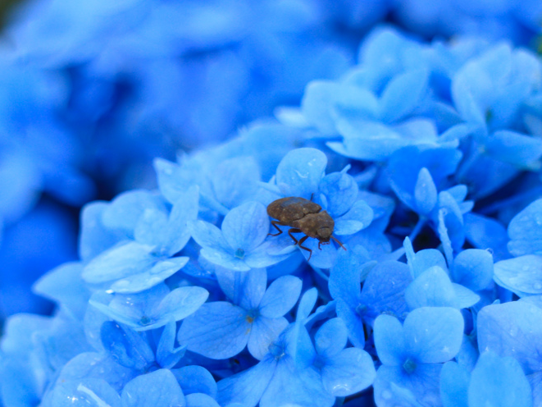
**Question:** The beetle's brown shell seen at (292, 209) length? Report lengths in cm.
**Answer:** 1.1 cm.

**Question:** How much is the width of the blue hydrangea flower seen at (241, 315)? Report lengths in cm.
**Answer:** It measures about 2.5 cm.

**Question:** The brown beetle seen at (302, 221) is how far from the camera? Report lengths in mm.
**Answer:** 182 mm.

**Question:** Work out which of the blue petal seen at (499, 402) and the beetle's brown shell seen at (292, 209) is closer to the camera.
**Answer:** Going with the blue petal.

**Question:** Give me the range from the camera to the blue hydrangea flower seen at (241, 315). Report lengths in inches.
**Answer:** Looks like 7.3 in.

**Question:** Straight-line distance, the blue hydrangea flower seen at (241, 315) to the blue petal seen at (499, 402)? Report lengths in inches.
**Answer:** Roughly 2.0 in.

